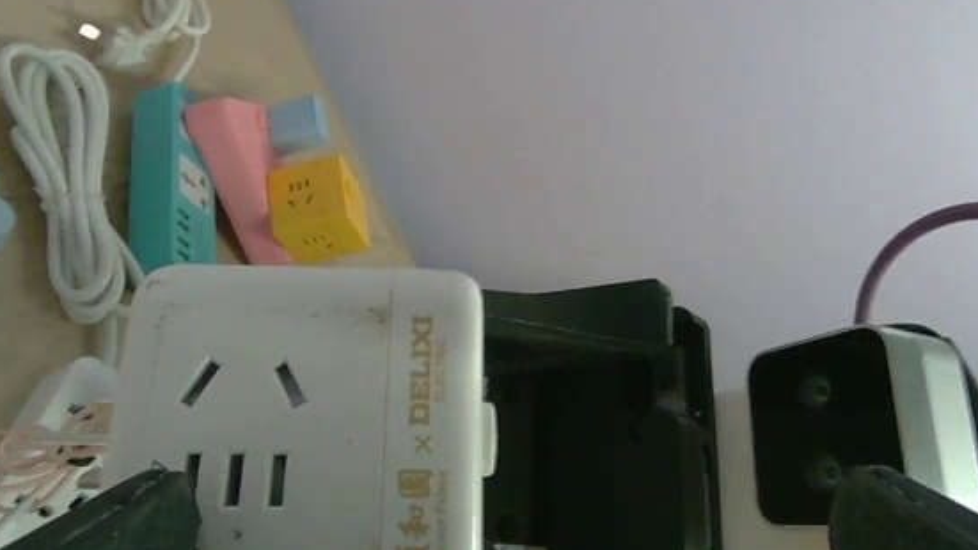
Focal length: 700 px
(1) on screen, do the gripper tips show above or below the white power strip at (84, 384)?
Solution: below
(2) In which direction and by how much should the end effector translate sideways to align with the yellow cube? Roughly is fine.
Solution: 6 inches to the left
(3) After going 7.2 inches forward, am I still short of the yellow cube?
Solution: yep
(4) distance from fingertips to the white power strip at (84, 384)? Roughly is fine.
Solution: about 13 inches
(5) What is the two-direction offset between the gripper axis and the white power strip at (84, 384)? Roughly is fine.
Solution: 9 inches to the left, 5 inches down
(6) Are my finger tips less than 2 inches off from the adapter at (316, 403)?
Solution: yep
